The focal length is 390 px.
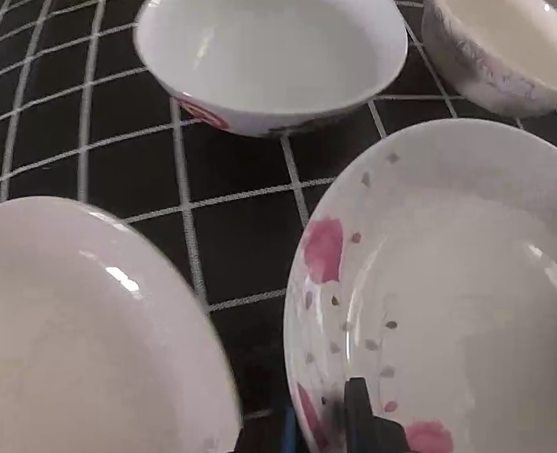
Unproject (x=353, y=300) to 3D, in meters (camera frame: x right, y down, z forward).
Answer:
(0.026, 0.026, 0.131)

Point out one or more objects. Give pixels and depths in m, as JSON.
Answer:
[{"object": "pink plate", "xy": [472, 305], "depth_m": 0.137}]

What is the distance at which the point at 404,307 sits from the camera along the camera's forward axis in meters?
0.135

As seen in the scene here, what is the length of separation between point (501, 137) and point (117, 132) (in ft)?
0.590

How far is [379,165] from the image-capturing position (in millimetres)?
128

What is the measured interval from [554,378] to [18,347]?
235mm

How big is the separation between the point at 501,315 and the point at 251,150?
0.136m

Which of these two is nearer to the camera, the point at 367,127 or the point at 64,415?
the point at 64,415

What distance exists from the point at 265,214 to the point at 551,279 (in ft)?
0.445

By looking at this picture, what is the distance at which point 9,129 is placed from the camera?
0.607ft

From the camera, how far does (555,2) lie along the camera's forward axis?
0.295 metres

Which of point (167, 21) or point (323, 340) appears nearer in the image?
point (323, 340)

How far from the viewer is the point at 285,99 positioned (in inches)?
7.02

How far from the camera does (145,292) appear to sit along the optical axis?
0.127 m

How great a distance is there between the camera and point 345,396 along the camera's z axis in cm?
9.9

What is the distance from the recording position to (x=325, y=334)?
0.116 metres

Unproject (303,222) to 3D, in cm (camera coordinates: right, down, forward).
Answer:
(1.1, -0.2, 17.2)
